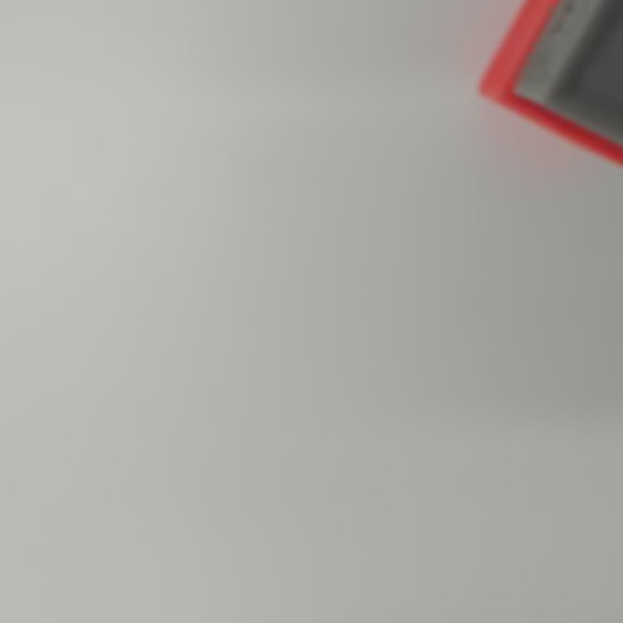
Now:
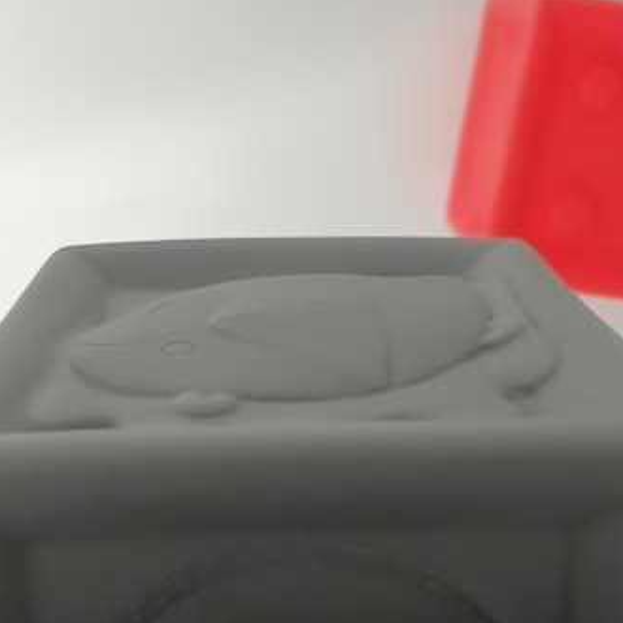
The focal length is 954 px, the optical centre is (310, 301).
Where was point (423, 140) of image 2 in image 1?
[480, 34]
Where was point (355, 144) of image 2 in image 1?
[441, 23]
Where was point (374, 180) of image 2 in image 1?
[445, 48]
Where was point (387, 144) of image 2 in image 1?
[460, 29]
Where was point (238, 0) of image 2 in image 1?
out of view
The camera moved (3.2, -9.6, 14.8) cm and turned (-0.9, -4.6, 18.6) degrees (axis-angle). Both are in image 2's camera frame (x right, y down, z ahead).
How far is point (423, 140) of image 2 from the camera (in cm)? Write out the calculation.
Same point in image 1: (480, 34)
Lens distortion: small
Corrected for the turn = (480, 34) rotated by (0.9, 4.6, -18.6) degrees = (461, -39)
Parallax in y = -39 - 140 = -179 px
Pixels from centre = -39 - 301 = -340 px
Depth = (focal length * move down - pixels from centre * move ahead) / parallax = (954 * (-9.6) - (-340) * 14.8) / (-179) = (-9158.4 - (-5032)) / (-179) = -4126.4 / (-179) = 23.1 cm
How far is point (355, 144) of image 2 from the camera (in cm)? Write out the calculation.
Same point in image 1: (441, 23)
Lens distortion: small
Corrected for the turn = (441, 23) rotated by (0.9, 4.6, -18.6) degrees = (419, -36)
Parallax in y = -36 - 144 = -180 px
Pixels from centre = -36 - 301 = -337 px
Depth = (focal length * move down - pixels from centre * move ahead) / parallax = (954 * (-9.6) - (-337) * 14.8) / (-180) = (-9158.4 - (-4987.6)) / (-180) = -4170.8 / (-180) = 23.2 cm
